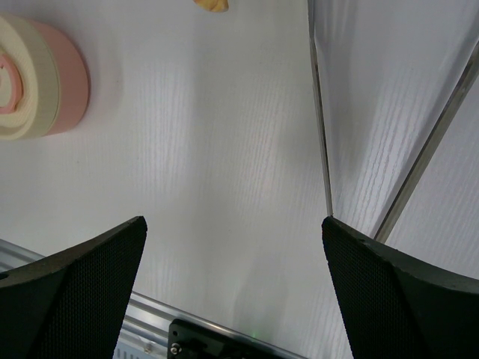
the pink-and-cream bowl @ x=43, y=78 left-right offset relative to the gripper: left 17.2 cm
forward end effector travel left to the pink-and-cream bowl @ x=43, y=78: 16.0 cm
